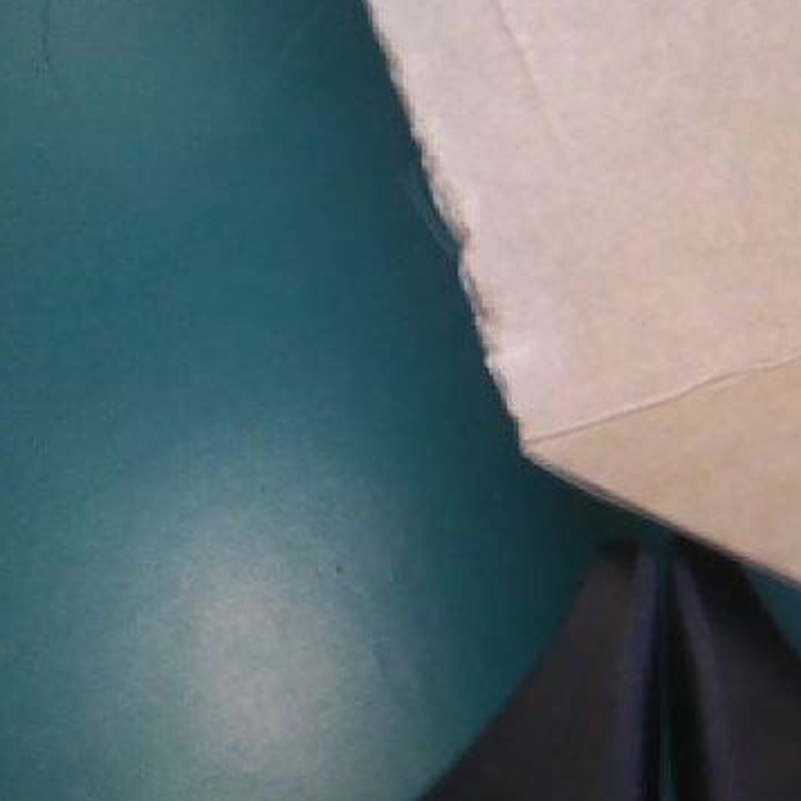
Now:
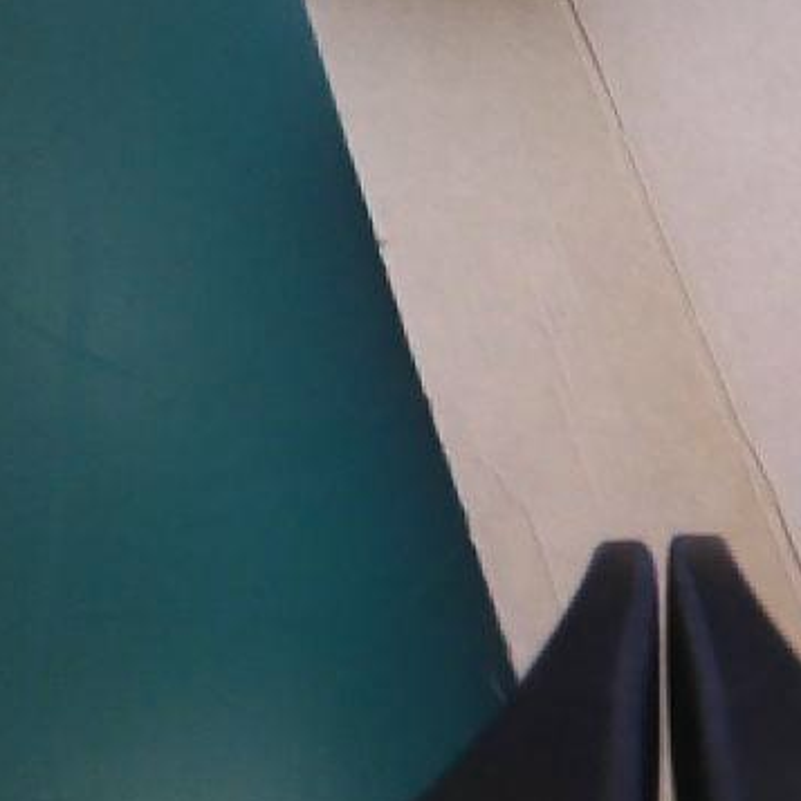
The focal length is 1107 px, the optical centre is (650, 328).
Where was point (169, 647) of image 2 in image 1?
out of view
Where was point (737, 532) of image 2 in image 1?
out of view
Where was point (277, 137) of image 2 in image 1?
out of view
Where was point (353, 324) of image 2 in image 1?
out of view
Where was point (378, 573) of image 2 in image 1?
[210, 24]
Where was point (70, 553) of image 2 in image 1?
out of view
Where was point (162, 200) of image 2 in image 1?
out of view
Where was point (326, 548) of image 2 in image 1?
out of view
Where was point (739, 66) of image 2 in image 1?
out of view
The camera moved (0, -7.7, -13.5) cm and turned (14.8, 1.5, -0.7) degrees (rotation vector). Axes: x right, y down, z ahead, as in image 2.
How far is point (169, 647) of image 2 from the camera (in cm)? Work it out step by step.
In image 1: out of view, so can't triangulate
Estimated depth ≈ 33.1 cm
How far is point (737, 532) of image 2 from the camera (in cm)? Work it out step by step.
In image 1: out of view, so can't triangulate
Estimated depth ≈ 33.3 cm
